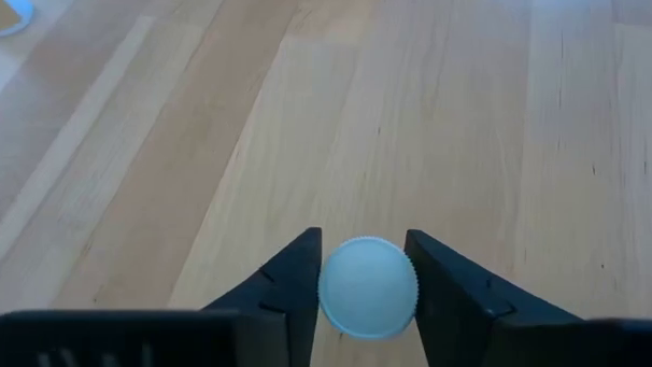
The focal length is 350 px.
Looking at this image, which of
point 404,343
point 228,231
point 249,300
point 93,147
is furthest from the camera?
point 93,147

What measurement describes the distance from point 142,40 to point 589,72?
0.259 meters

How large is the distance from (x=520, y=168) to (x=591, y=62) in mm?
84

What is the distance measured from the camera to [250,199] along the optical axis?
0.168 m

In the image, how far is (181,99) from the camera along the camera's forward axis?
0.193 metres

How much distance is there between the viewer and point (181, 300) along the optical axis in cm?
15.1

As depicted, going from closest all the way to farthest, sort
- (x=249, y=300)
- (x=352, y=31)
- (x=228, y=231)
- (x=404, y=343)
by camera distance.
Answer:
(x=249, y=300), (x=404, y=343), (x=228, y=231), (x=352, y=31)

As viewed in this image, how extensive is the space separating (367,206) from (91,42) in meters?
0.194

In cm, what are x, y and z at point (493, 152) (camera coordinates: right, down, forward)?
(8.4, -1.6, 17.2)

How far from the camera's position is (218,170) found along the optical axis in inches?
6.87

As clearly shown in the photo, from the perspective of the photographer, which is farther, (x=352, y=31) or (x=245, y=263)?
(x=352, y=31)

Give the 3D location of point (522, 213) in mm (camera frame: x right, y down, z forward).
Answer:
(91, 14, 158)

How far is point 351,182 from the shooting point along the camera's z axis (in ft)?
0.553

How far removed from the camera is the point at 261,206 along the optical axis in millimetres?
166

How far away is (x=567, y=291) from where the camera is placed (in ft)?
0.473

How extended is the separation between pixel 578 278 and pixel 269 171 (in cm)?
14.7

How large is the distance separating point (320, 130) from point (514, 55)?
12.0 cm

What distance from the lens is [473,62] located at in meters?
0.194

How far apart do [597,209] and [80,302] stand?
0.778 ft

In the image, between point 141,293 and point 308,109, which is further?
point 308,109

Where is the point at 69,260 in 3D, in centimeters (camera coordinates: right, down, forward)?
(-11.7, 3.5, 16.0)

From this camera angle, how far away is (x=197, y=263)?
0.514 feet

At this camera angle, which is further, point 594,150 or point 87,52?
point 87,52
